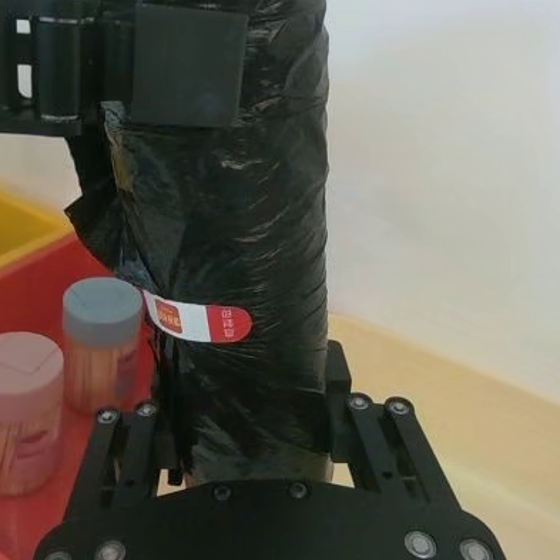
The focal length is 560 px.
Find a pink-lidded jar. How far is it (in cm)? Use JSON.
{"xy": [14, 372], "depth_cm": 27.0}
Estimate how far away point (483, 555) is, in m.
0.098
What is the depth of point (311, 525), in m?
0.104
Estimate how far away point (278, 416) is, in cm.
14.1
